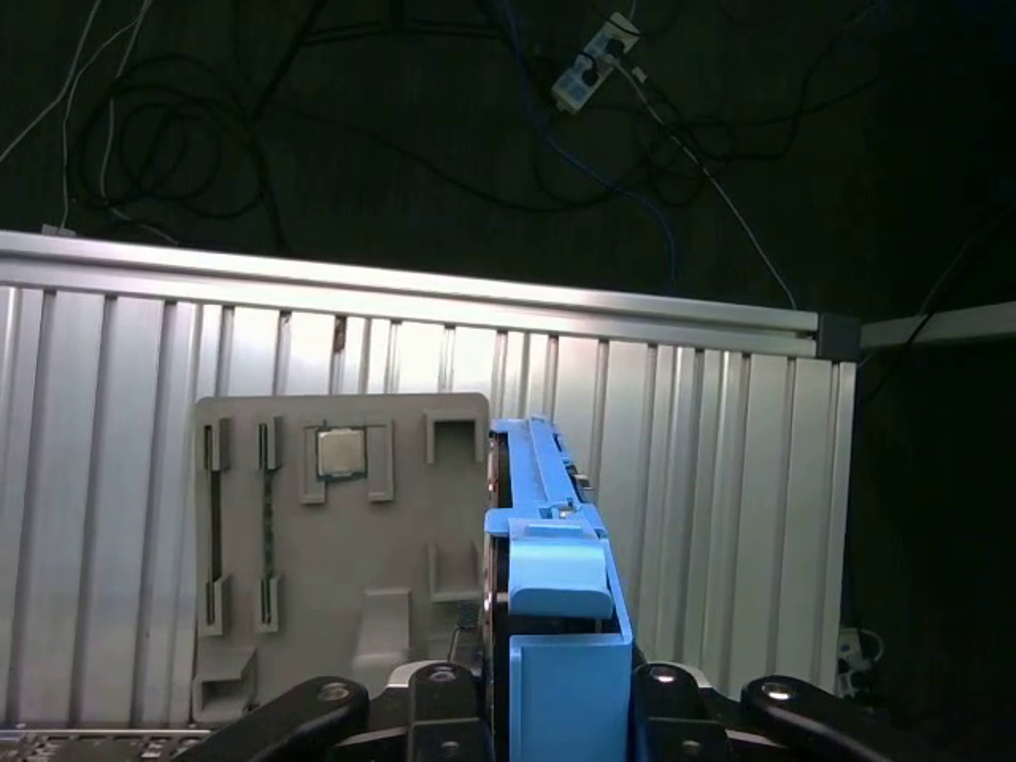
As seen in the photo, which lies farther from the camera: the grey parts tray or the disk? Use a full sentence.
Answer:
Of the grey parts tray and the disk, the more distant from the viewpoint is the grey parts tray.
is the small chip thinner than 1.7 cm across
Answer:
no
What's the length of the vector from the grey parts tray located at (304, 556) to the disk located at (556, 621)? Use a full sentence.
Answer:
Taking depth into account, the grey parts tray and the disk are 37.9 cm apart.
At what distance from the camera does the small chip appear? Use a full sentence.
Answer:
From the lens, the small chip is about 44.2 cm away.
